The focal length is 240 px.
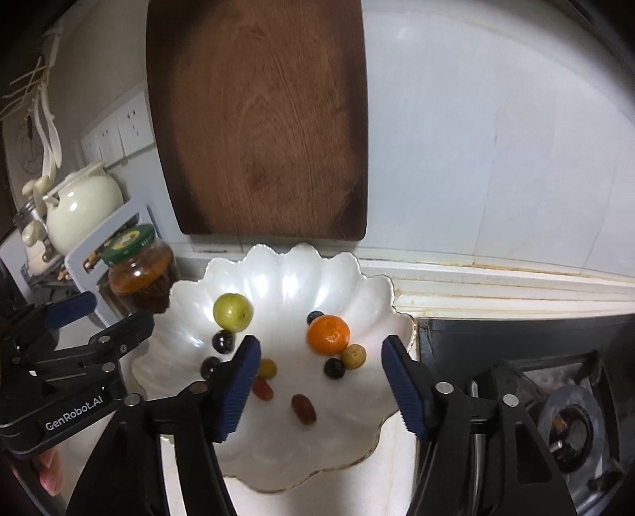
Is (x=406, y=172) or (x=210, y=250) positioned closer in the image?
(x=406, y=172)

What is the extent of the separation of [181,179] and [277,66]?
0.610ft

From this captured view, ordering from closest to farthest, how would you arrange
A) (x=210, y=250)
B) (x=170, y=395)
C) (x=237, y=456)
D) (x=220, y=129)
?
(x=237, y=456) → (x=170, y=395) → (x=220, y=129) → (x=210, y=250)

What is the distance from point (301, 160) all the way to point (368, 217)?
0.355ft

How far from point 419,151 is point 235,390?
26.3 centimetres

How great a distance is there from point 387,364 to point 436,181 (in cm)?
22.0

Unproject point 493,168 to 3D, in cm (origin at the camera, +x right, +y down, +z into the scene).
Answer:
(19.7, -11.9, 20.8)

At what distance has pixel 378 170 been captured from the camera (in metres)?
0.25

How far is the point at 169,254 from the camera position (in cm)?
26.8

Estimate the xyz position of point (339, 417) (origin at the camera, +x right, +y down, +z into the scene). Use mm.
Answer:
(17, 131, 195)

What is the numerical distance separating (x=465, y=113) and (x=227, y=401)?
299 millimetres

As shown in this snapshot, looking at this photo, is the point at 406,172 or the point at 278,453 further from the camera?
the point at 406,172

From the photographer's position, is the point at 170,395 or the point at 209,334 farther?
the point at 209,334

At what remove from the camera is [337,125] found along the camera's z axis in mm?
197

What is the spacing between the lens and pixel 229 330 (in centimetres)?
26.8

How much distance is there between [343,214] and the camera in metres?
0.25

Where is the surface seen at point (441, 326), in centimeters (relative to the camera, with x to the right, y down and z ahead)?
(14.9, 6.6, 27.2)

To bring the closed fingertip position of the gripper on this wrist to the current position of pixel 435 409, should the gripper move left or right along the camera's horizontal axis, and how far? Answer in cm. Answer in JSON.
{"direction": "right", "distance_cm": 3.8}

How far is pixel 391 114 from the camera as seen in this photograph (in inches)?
8.04

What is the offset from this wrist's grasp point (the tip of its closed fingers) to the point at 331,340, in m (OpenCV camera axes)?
(0.010, 0.031, 0.110)

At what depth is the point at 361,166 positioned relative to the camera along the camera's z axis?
217 millimetres

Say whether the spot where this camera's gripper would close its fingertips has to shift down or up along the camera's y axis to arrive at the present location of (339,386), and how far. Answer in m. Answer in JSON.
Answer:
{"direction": "down", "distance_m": 0.075}

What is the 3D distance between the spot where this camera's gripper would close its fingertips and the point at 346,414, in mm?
115

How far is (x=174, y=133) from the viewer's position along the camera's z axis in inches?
8.82

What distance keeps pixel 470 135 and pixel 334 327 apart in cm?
25.4

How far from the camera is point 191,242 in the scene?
0.38m

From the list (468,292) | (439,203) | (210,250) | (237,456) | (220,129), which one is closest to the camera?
(237,456)
